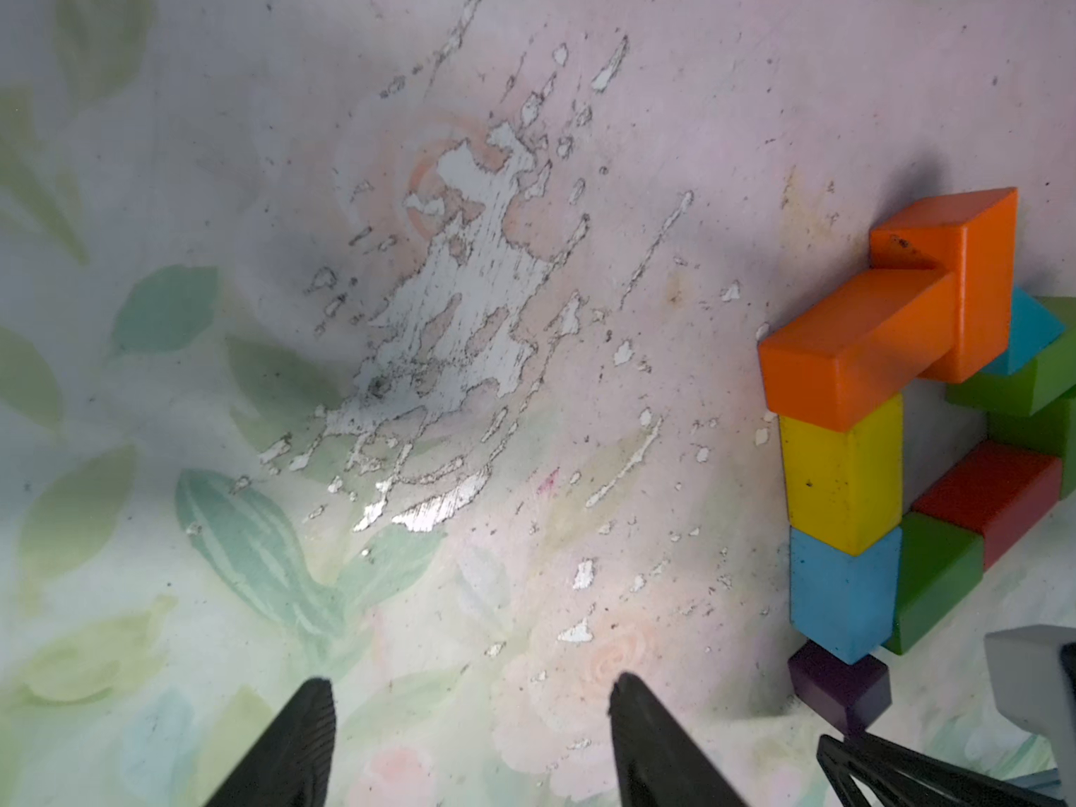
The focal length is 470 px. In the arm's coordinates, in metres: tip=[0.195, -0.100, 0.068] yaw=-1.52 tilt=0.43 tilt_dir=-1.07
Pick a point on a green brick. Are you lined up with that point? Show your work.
Green brick: at (939, 549)
Spot straight below the gripper: (406, 530)
Offset right in the image ≈ 0.255 m
Offset up in the image ≈ -0.054 m
Image right, in the arm's axes = (cos(yaw), sin(yaw)) = (cos(-1.52), sin(-1.52)) = (0.051, -0.999)
Image up, in the arm's axes = (-sin(yaw), cos(yaw)) = (0.999, 0.051)
Move = offset right * image right + offset up * image up = 0.255 * (0.051, -0.999) + (-0.054) * (0.999, 0.051) = (-0.041, -0.257) m
Goal = tip + move = (0.195, -0.100) + (-0.041, -0.257) = (0.154, -0.357) m
Distance to move = sqrt((-0.041)^2 + (-0.257)^2) = 0.260 m
Lined up (within 0.02 m)? 0.260 >= 0.02, so no
